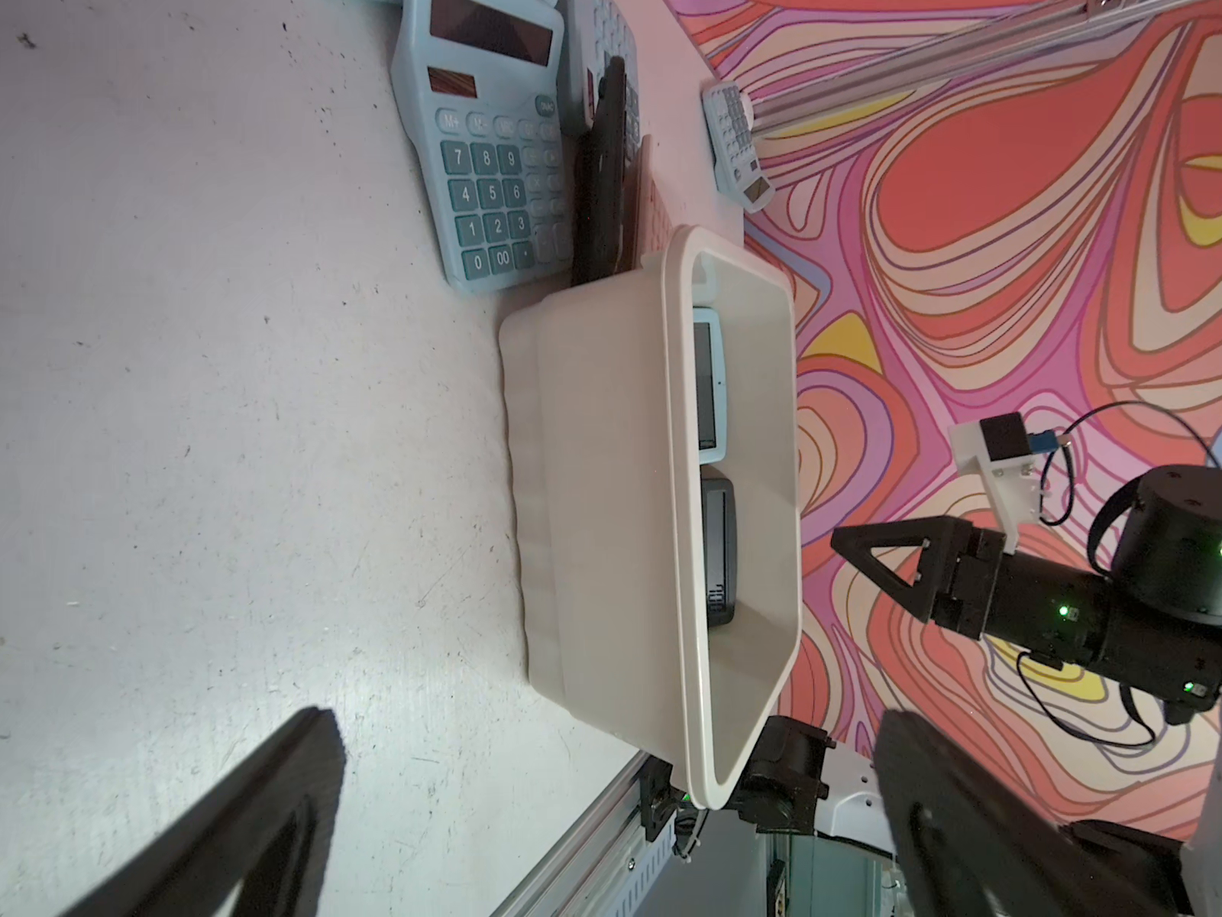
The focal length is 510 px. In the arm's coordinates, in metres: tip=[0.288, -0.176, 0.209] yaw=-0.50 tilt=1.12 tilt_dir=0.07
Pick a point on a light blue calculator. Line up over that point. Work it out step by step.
Light blue calculator: pixel (476, 55)
Going straight down, the gripper lands at: (189, 607)
Offset right in the image ≈ 0.107 m
Offset up in the image ≈ 0.261 m
Image right, in the arm's axes = (cos(yaw), sin(yaw)) = (cos(-0.50), sin(-0.50)) = (0.878, -0.479)
Image up, in the arm's axes = (-sin(yaw), cos(yaw)) = (0.479, 0.878)
Move = offset right × image right + offset up × image up = 0.107 × (0.878, -0.479) + 0.261 × (0.479, 0.878) = (0.219, 0.178) m
New position = tip + move = (0.288, -0.176) + (0.219, 0.178) = (0.507, 0.002) m
Distance to move = √(0.219² + 0.178²) = 0.282 m
Lined up already (within 0.02 m)? 0.282 ≥ 0.02, so no
